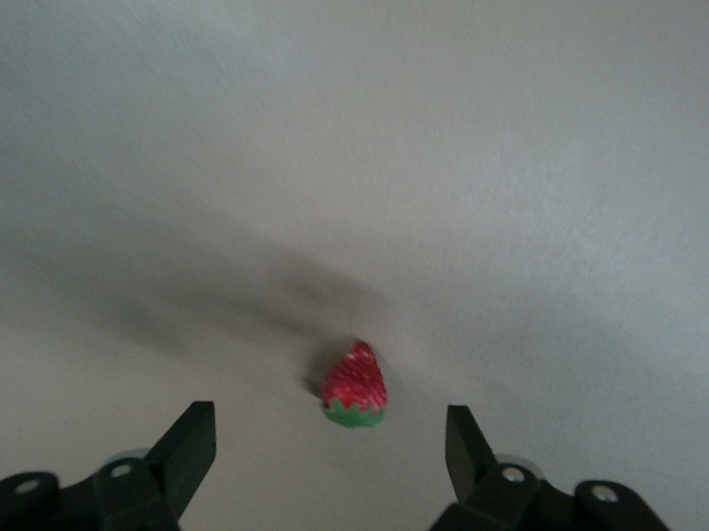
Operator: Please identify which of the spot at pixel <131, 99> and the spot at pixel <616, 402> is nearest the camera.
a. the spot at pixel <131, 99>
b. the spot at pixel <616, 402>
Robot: a
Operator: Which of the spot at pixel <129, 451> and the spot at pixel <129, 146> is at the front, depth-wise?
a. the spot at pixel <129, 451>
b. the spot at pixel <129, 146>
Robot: b
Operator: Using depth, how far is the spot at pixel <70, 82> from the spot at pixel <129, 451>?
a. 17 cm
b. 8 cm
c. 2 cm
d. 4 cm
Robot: a
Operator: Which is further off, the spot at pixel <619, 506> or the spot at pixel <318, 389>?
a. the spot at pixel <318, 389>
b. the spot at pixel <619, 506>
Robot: a
